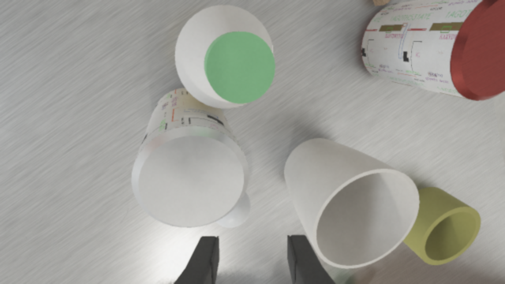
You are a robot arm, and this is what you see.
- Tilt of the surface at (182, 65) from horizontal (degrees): 62
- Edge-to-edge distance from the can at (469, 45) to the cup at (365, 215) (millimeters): 69
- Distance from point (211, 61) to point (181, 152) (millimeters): 55
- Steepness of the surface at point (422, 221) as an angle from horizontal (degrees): 90
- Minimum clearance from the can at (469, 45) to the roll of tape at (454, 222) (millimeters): 170
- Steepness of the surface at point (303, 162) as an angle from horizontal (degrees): 82
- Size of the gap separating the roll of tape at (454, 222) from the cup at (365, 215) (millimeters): 109
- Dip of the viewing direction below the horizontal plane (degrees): 65
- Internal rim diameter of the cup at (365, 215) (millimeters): 92
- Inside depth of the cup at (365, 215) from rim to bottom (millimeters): 97
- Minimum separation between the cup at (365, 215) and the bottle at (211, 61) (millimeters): 96
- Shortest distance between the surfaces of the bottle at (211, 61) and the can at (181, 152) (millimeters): 8
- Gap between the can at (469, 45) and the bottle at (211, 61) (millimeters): 122
